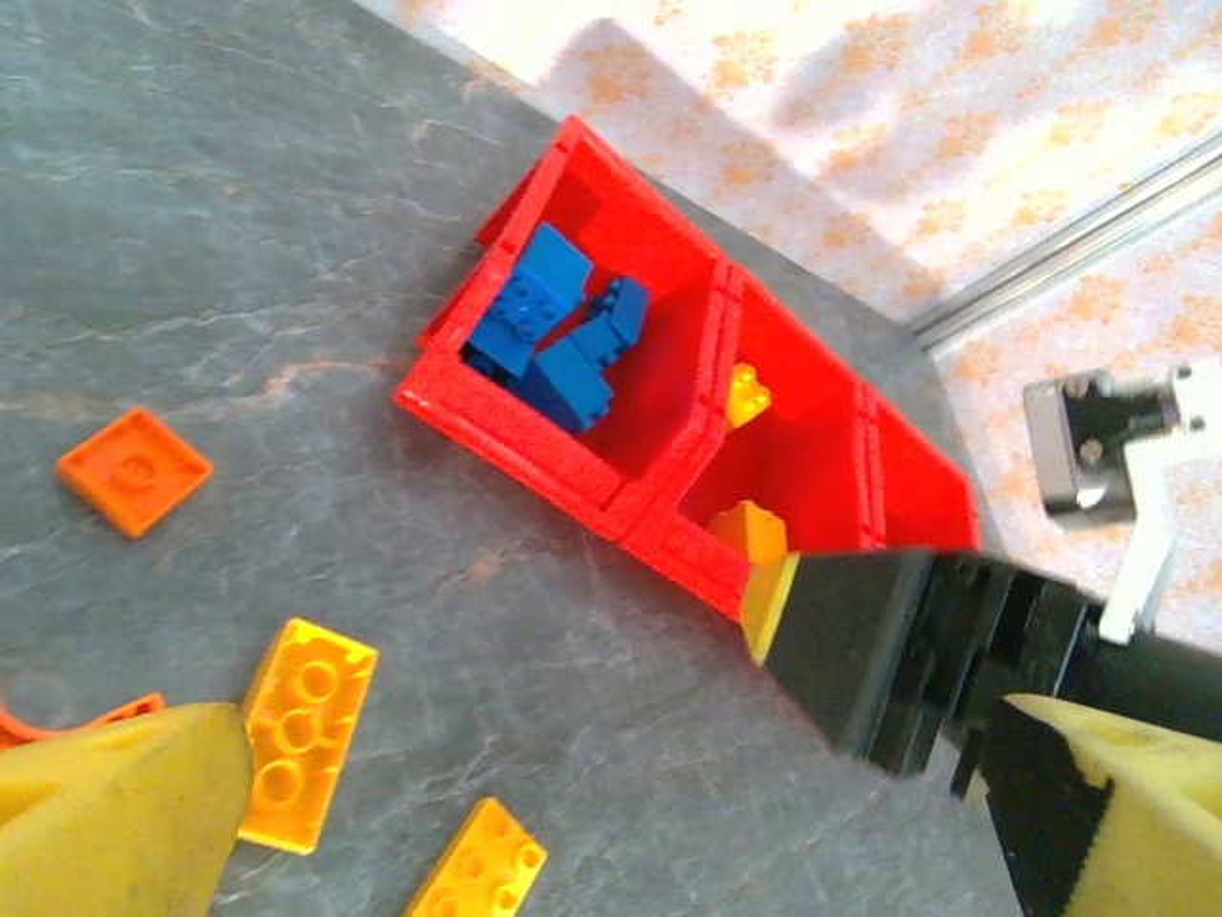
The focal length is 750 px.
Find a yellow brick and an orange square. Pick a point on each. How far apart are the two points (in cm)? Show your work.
Yellow brick: pixel (312, 679), depth ≈ 24.2 cm
Orange square: pixel (134, 469), depth ≈ 24.5 cm
Gap across the image ≈ 9.1 cm
Depth gap = 24.5 − 24.2 = 0.3 cm
Straight-line distance = √(gap across the image² + depth gap²) = √(9.1² + 0.3²) = 9.1 cm
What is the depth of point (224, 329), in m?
0.30
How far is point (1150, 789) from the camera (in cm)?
6.5
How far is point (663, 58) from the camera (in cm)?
53.4
